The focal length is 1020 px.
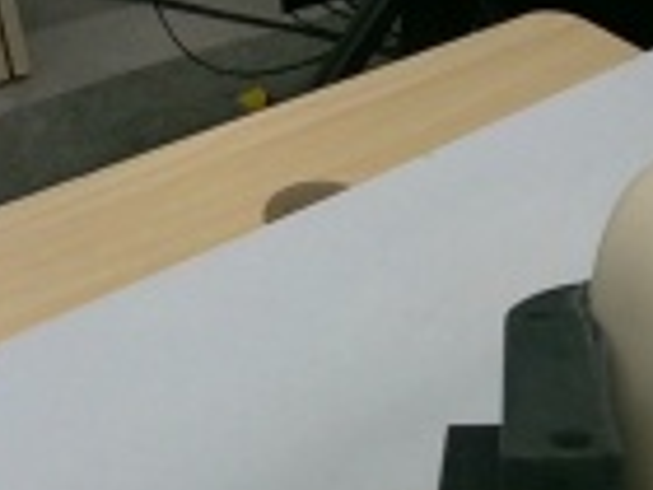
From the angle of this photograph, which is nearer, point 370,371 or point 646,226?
point 646,226

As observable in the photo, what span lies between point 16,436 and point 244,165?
0.611 feet

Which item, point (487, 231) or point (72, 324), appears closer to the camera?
point (72, 324)

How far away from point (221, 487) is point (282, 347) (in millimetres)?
62

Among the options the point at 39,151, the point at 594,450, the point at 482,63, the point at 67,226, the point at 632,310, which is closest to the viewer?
the point at 594,450

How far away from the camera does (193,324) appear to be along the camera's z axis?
38.1cm

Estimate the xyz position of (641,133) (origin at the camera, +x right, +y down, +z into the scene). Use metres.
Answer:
(0.151, -0.055, 0.474)

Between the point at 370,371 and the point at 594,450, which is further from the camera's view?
the point at 370,371

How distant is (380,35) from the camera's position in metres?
1.501

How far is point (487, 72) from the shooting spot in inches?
21.94

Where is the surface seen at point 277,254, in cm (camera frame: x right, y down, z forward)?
(-1.7, 0.4, 41.1)

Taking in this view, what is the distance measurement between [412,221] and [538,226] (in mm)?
53

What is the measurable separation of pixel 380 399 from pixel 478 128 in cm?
20.7

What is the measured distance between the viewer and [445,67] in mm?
560

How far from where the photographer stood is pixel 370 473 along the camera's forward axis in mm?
328

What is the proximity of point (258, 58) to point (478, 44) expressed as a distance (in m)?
1.265

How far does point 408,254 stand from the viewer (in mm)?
410

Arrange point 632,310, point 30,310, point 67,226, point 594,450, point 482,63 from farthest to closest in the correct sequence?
point 482,63 > point 67,226 > point 30,310 > point 632,310 > point 594,450

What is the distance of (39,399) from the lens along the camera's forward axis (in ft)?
1.168

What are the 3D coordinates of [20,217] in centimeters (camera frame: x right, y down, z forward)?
(-12.3, -1.1, 46.0)

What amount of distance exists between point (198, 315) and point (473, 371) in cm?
10.2

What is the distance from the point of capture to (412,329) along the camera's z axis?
377 millimetres

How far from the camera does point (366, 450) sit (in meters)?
0.334
